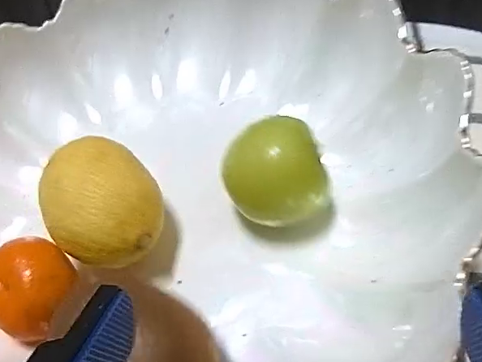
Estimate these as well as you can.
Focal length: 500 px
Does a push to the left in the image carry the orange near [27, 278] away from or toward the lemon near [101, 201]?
away from
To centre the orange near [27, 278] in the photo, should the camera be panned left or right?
left
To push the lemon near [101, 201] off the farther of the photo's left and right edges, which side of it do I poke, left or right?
left
